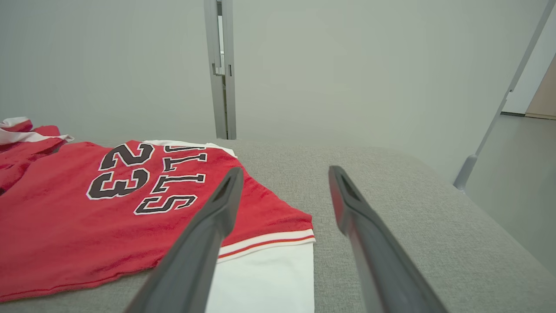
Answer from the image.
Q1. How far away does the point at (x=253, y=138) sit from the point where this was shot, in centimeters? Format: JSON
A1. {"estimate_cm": 83.0}

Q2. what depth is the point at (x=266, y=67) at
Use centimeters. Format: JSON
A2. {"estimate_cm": 70.8}

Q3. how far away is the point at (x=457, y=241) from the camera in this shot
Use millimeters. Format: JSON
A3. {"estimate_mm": 276}

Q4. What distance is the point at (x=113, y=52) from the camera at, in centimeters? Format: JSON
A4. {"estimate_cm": 68.1}

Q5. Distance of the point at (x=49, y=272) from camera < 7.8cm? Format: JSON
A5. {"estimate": false}

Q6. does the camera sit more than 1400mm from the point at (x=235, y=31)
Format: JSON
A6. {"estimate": false}

